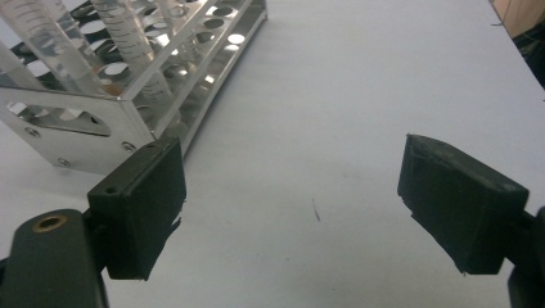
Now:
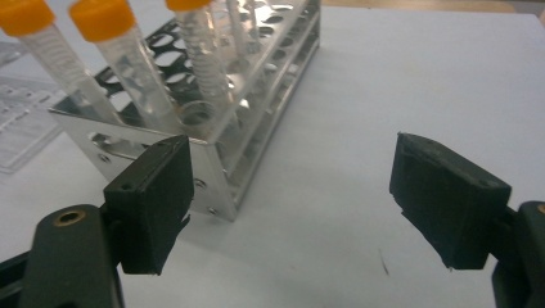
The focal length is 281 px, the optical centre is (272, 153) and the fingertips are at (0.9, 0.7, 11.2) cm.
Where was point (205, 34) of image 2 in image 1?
out of view
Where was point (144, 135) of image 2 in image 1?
[62, 97]
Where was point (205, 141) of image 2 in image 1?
[119, 97]
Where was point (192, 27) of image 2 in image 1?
out of view
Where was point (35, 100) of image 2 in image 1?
out of view
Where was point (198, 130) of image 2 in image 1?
[113, 87]
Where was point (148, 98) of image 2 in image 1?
[65, 63]
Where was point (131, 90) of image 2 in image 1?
[46, 58]
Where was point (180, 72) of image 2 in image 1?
[103, 38]
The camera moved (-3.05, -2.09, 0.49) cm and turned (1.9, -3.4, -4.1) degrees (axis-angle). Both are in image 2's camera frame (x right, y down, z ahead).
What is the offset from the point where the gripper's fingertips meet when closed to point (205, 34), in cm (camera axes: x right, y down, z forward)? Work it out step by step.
Match in image 1: out of view, so can't triangulate
Estimated depth ≈ 12.6 cm
Right of the camera = (x - centre x) × depth / focal length = (205 - 272) × 12.6 / 281 = -3.0 cm
Down from the camera = (y - centre y) × depth / focal length = (34 - 153) × 12.6 / 281 = -5.3 cm
Offset = (right, down, depth) - fingertips = (-3.0, -5.3, 12.6) - (0.9, 0.7, 11.2) = (-3.9, -6.0, 1.4) cm
Is that point where the fingertips would close? no
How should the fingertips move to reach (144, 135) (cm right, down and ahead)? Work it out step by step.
Match in image 1: (62, 97)
Lens distortion: small
With the camera's turn undone = (62, 97) rotated by (-1.9, 3.4, 4.1) degrees = (92, 95)
Disparity in x = 92 - 144 = -52 px
Pixels from centre = 92 - 272 = -180 px
Depth = (focal length × move right - pixels from centre × move ahead) / disparity = (281 × (-3.05) - (-180) × 0.49) / (-52) = (-857.05 - (-88.2)) / (-52) = -768.85 / (-52) = 14.8 cm
Right of the camera = (x - centre x) × depth / focal length = (144 - 272) × 14.8 / 281 = -6.7 cm
Down from the camera = (y - centre y) × depth / focal length = (135 - 153) × 14.8 / 281 = -0.9 cm
Offset = (right, down, depth) - fingertips = (-6.7, -0.9, 14.8) - (0.9, 0.7, 11.2) = (-7.6, -1.6, 3.6) cm
Is that point where the fingertips would close? no
